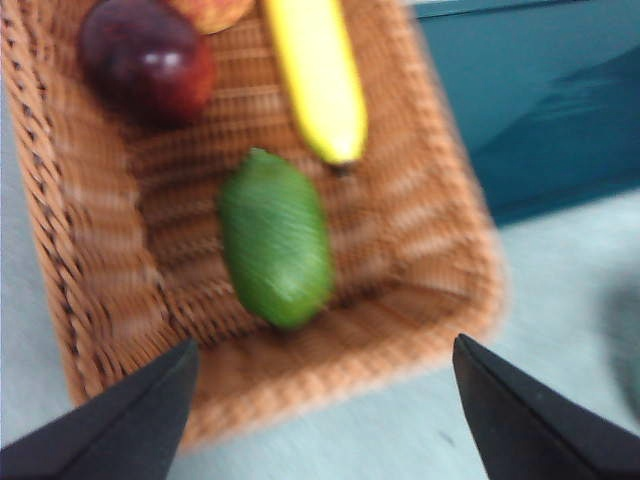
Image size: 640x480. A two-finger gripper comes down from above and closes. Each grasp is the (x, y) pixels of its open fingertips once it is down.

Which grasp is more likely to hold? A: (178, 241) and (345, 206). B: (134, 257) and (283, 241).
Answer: A

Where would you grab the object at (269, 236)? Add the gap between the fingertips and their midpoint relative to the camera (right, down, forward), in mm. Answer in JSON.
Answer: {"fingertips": [[198, 252], [337, 229]], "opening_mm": 72, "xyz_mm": [-29, 0, 233]}

